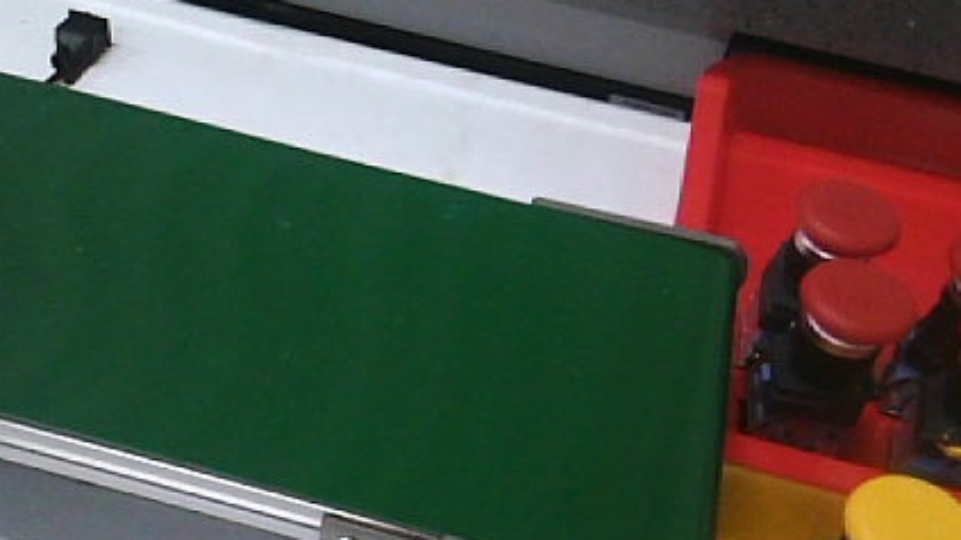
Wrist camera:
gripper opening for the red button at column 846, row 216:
1.4 in
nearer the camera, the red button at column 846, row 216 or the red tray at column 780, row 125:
The red button
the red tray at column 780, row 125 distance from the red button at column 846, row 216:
6.4 in
